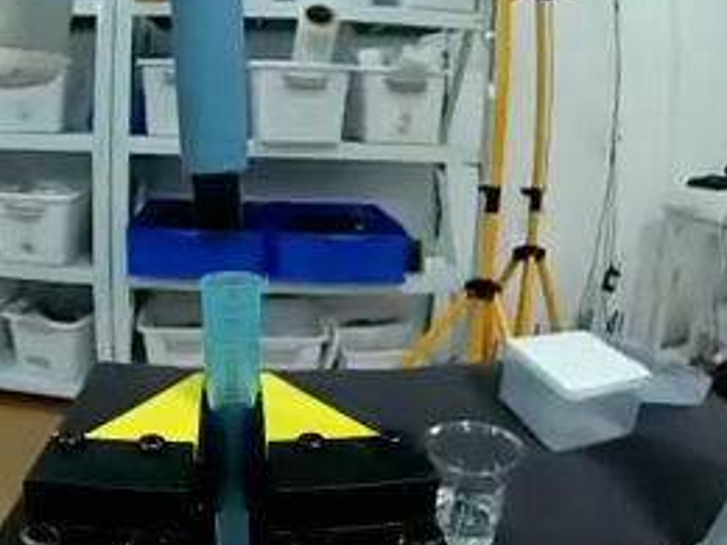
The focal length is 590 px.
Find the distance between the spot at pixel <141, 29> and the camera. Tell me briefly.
The spot at pixel <141, 29> sits about 1.71m away.
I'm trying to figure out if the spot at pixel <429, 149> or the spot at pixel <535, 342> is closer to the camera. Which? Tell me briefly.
The closer one is the spot at pixel <535, 342>.
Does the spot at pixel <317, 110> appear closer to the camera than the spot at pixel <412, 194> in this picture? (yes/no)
Yes.
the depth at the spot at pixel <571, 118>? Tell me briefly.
About 2.41m.
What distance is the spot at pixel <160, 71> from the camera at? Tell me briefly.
Looks like 1.59m.
